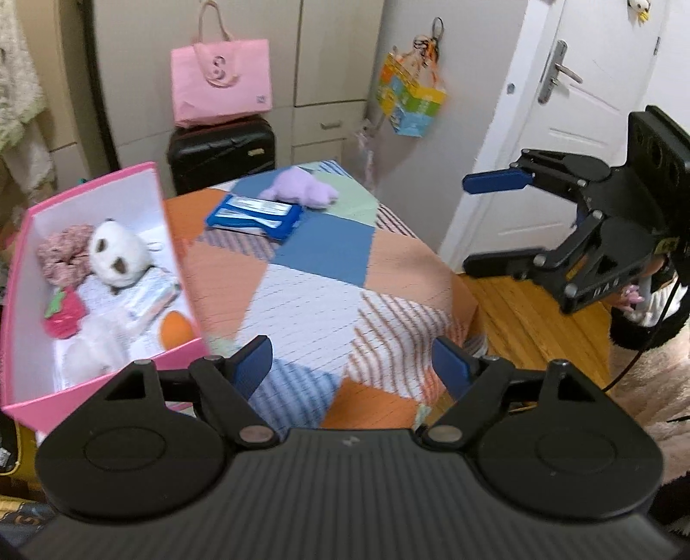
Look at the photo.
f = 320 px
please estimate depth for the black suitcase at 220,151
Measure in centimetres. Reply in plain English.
From the lens, the black suitcase at 220,151 is about 88.6 cm away.

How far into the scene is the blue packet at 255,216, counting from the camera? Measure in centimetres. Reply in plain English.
In camera coordinates, the blue packet at 255,216 has a depth of 43.2 cm.

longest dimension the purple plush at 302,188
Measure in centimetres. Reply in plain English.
Along its longest axis, the purple plush at 302,188 measures 10.2 cm.

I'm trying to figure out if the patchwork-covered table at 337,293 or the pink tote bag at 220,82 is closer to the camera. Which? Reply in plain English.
From the camera's viewpoint, the closer of the patchwork-covered table at 337,293 and the pink tote bag at 220,82 is the patchwork-covered table.

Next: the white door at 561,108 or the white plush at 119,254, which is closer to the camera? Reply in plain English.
Of the white door at 561,108 and the white plush at 119,254, the camera is closer to the white plush.

